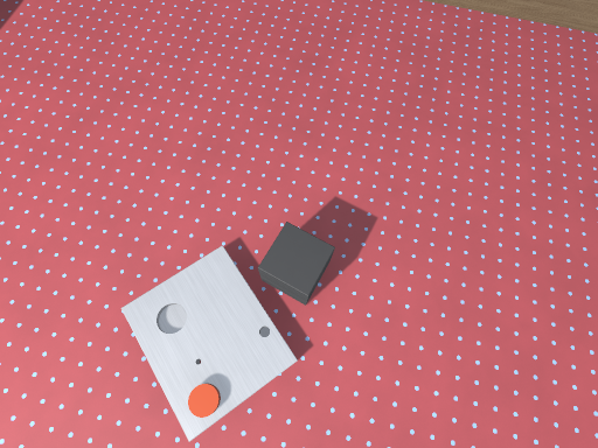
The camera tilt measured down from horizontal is 68°.
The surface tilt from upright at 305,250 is 90°.
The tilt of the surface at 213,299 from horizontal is 0°.
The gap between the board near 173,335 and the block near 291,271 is 0.5 inches.
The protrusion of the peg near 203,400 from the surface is 0.3 inches.
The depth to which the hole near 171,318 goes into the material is 0.2 inches.
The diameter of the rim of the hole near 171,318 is 1.0 inches.
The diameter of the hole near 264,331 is 0.4 inches.
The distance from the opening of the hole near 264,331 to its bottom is 0.4 inches.
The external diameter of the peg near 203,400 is 0.9 inches.
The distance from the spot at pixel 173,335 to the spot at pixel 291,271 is 4.5 inches.
